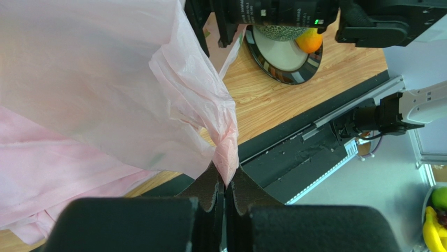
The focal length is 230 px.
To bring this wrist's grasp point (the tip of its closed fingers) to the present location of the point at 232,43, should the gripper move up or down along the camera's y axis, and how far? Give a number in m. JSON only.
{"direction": "up", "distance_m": 0.125}

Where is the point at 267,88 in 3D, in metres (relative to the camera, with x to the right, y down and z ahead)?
(0.084, -0.083, 0.475)

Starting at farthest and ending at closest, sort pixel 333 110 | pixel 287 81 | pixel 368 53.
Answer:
pixel 368 53 → pixel 333 110 → pixel 287 81

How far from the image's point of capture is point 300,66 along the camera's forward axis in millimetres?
505

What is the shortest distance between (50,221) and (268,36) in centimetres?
44.9

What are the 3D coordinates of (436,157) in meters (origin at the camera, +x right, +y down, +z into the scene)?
(0.691, 0.098, 0.739)

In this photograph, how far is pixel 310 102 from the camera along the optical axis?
537 mm

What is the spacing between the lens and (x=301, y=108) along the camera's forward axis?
52.1 cm

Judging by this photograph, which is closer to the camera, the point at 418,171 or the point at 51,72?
the point at 51,72

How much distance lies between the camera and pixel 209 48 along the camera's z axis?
28.0cm

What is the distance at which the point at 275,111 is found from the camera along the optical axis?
48.2 centimetres

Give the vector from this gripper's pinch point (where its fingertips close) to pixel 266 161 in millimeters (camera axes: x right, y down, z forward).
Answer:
(80, 48, 311)

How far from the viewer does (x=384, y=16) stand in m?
0.197

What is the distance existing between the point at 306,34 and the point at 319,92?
0.150m

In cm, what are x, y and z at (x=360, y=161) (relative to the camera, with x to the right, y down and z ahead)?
(35.9, 9.1, 60.5)

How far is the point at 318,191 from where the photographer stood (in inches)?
20.57

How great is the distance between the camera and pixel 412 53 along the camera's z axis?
696mm

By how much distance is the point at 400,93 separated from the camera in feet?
1.566

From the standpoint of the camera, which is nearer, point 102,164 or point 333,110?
point 102,164

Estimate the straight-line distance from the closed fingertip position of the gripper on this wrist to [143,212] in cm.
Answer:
11.8

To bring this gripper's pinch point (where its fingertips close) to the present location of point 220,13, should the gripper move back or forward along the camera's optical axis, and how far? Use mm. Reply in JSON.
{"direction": "forward", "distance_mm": 93}

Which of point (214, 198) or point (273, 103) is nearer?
point (214, 198)

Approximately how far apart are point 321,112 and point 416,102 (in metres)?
0.182

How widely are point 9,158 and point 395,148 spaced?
890mm

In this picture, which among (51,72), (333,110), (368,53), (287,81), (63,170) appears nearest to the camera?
(51,72)

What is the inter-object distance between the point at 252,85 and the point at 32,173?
0.370m
